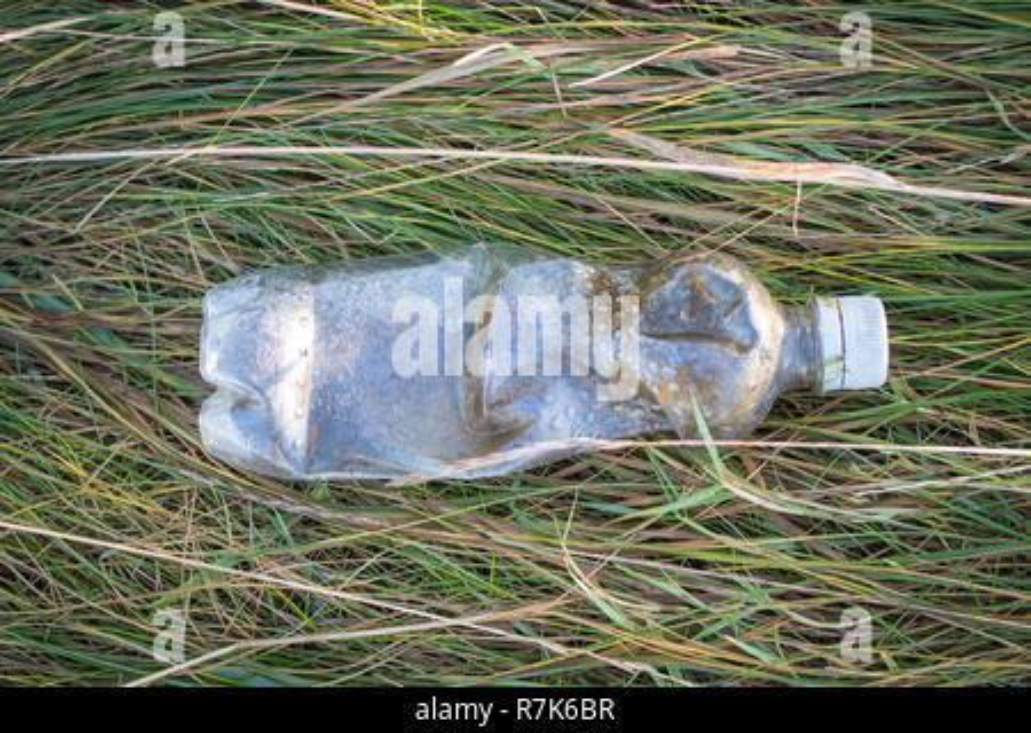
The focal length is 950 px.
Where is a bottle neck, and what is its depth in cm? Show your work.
Location: (798, 349)
Edges: (798, 305), (798, 388)
Apparent span = 388 − 305 = 83 px
Real span ≈ 2.7 cm
Distance from the camera = focal length × real span ÷ apparent span = 950 × 2.7 ÷ 83 = 30.9 cm
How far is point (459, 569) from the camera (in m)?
0.33
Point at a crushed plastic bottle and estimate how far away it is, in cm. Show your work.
Location: (509, 356)
Edges: (207, 376), (887, 342)
Apparent span = √((887 − 207)² + (376 − 342)²) = 681 px
Real span ≈ 22.4 cm
Distance from the camera = focal length × real span ÷ apparent span = 950 × 22.4 ÷ 681 = 31.2 cm
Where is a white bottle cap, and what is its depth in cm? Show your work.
Location: (851, 342)
Edges: (848, 296), (853, 388)
Apparent span = √((853 − 848)² + (388 − 296)²) = 92 px
Real span ≈ 2.9 cm
Distance from the camera = focal length × real span ÷ apparent span = 950 × 2.9 ÷ 92 = 29.9 cm
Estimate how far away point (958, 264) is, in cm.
33.9
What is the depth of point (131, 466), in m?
0.35
